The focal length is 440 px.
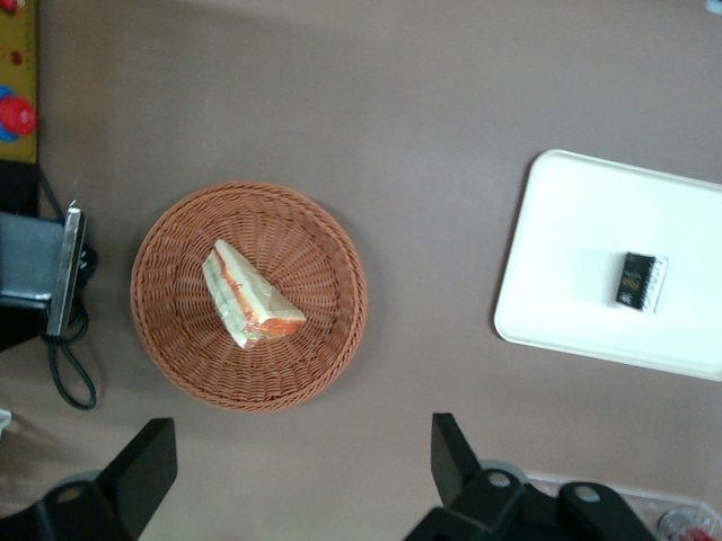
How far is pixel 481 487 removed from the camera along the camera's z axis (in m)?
0.10

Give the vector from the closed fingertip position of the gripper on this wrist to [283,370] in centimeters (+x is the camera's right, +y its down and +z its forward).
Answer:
(-9.8, 7.6, 43.3)

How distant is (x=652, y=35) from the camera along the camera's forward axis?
0.56 m

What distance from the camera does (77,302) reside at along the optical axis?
58.2cm

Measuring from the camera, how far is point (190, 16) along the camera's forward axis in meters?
0.54

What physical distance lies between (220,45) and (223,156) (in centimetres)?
13.5

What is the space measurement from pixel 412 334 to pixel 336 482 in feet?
0.83

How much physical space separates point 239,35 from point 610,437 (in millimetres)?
762

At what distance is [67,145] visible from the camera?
1.829ft

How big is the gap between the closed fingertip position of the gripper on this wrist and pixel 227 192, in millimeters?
415

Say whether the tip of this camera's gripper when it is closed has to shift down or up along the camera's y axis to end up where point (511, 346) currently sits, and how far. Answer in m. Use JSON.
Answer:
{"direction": "down", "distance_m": 0.048}

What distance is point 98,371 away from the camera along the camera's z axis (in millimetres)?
609

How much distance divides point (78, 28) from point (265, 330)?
17.34 inches

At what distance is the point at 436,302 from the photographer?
608 mm

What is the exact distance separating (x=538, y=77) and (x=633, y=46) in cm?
12.7

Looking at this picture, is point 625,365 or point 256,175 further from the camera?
point 625,365

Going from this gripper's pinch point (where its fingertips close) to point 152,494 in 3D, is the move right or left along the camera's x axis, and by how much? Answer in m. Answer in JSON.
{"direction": "left", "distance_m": 0.049}

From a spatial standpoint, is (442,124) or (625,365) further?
(625,365)

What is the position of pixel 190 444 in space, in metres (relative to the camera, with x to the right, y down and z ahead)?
(-0.253, 0.245, 0.632)

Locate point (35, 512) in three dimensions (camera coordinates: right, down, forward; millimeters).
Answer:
(-71, 51, 94)

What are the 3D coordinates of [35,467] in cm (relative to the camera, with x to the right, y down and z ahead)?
(-47.5, 27.7, 63.0)

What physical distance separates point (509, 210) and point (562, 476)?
1.348 ft

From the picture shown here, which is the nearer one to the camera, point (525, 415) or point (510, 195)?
point (510, 195)

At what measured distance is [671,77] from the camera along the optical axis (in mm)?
567

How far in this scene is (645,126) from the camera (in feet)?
1.89
